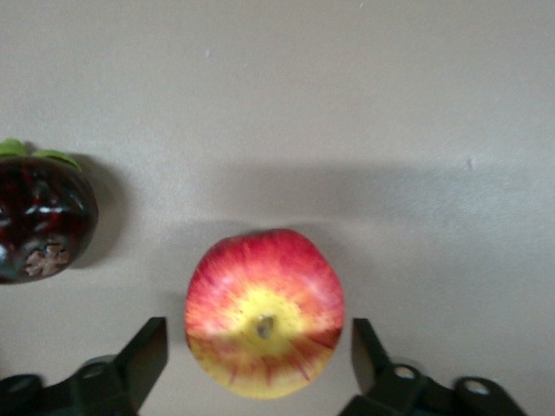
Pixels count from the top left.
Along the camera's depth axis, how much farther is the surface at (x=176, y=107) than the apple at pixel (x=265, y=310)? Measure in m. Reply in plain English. It's 0.054 m deeper.
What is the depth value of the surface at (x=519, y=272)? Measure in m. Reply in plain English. It's 0.201 m away.
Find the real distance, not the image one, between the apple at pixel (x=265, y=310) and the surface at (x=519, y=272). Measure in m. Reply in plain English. Roughly 0.165 m.
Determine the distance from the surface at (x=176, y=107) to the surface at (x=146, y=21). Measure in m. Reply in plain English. Around 0.049 m.
